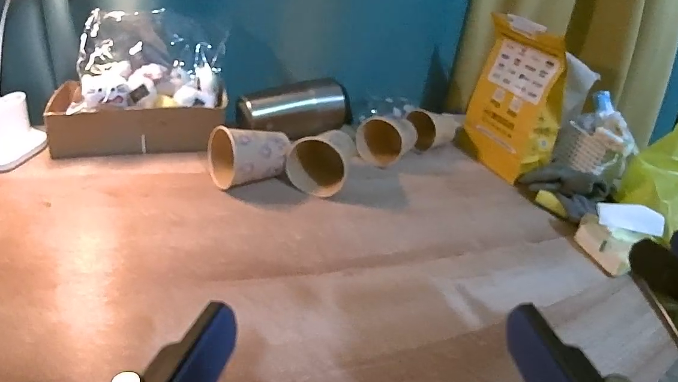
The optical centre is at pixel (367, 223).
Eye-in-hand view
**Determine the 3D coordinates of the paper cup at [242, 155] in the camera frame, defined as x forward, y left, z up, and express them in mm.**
[364, 133, 58]

